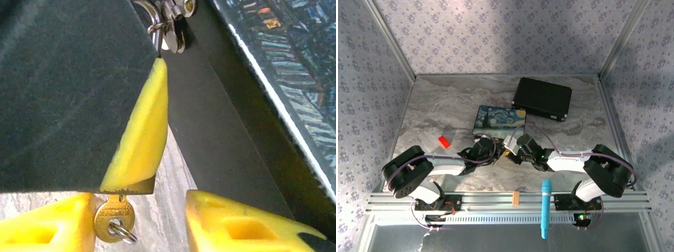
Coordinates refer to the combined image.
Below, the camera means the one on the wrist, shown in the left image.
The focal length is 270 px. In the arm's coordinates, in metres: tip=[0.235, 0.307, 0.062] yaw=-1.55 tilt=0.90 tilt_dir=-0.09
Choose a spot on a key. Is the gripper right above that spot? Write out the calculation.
Key: pixel (113, 217)
Spot straight below the gripper: (130, 214)
Gap right in the image ≈ -0.009 m
Gap up in the image ≈ -0.004 m
Image right, in the arm's axes = (cos(yaw), sin(yaw)) = (cos(-1.55), sin(-1.55)) = (0.021, -1.000)
Image up, in the arm's axes = (-sin(yaw), cos(yaw)) = (1.000, 0.021)
Move = gap right × image right + gap up × image up = -0.009 × (0.021, -1.000) + (-0.004) × (1.000, 0.021) = (-0.004, 0.009) m
Goal = tip + move = (0.235, 0.307) + (-0.004, 0.009) = (0.231, 0.316) m
Length of the move = √((-0.004)² + 0.009²) = 0.010 m
Lined up (within 0.02 m)? 0.010 < 0.02, so yes
